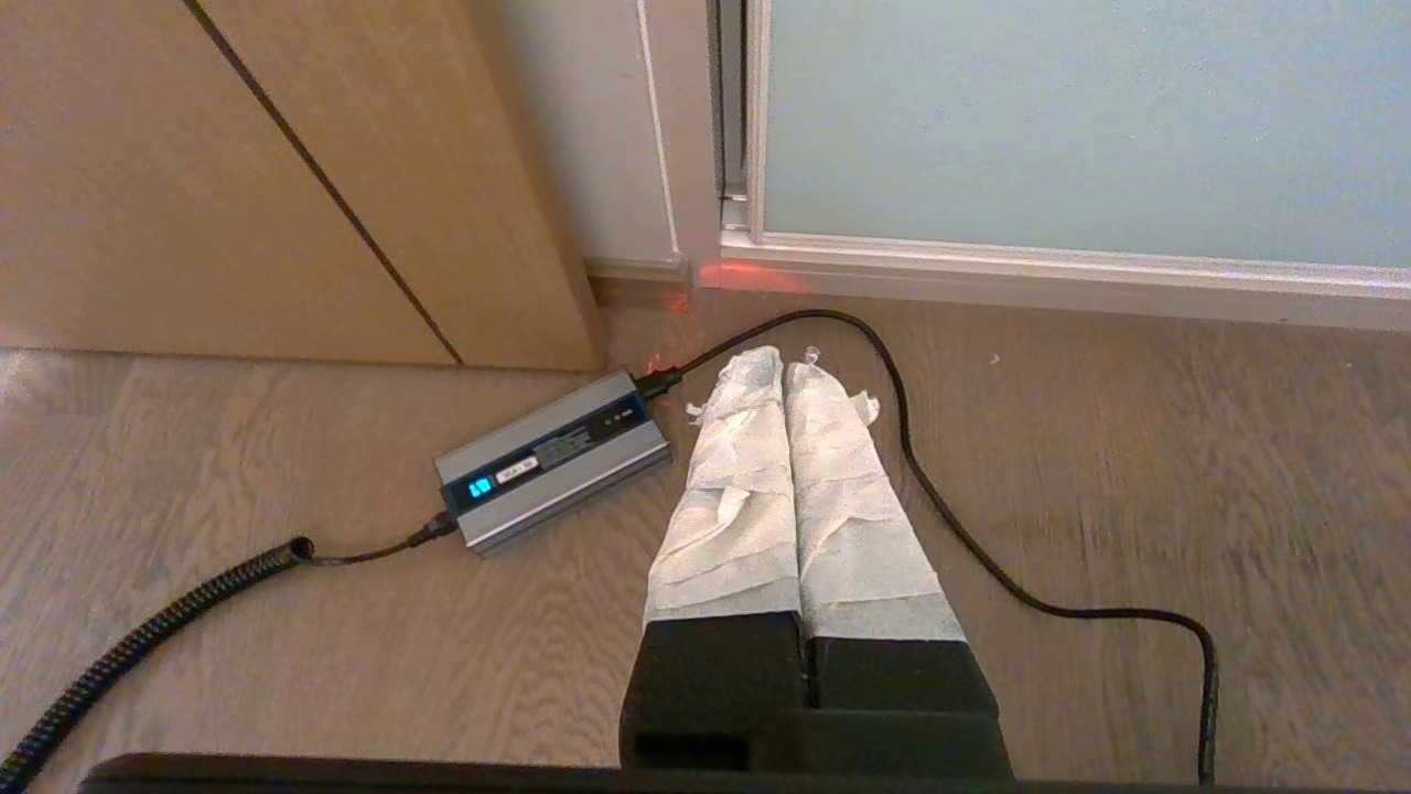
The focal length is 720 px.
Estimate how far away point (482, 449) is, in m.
0.755
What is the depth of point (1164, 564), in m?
0.723
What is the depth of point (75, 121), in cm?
51.4
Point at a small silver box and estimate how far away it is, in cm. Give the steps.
Pixel: (516, 478)
Endpoints: (451, 511), (648, 413)
Apparent span = sqrt((648 - 451)^2 + (511 - 413)^2) = 220 px
True span: about 22.5 cm
Distance = focal length * true span / apparent span = 720 * 22.5 / 220 = 73.6 cm
